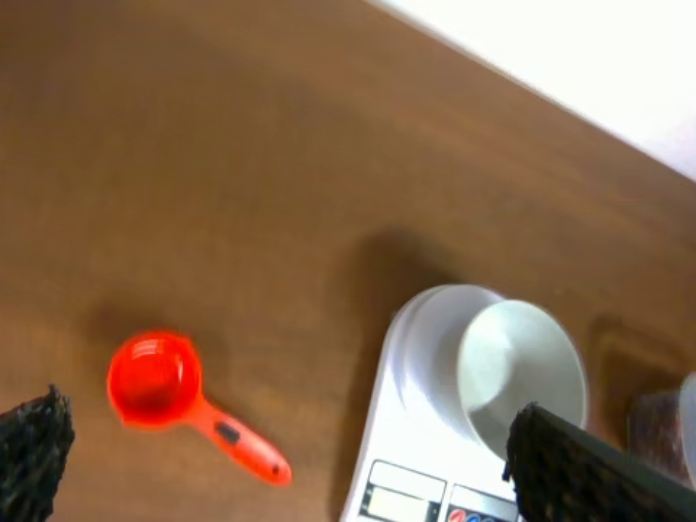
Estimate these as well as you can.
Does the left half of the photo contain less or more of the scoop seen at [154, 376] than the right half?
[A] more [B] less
[A]
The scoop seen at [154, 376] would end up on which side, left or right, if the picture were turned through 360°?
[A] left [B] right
[A]
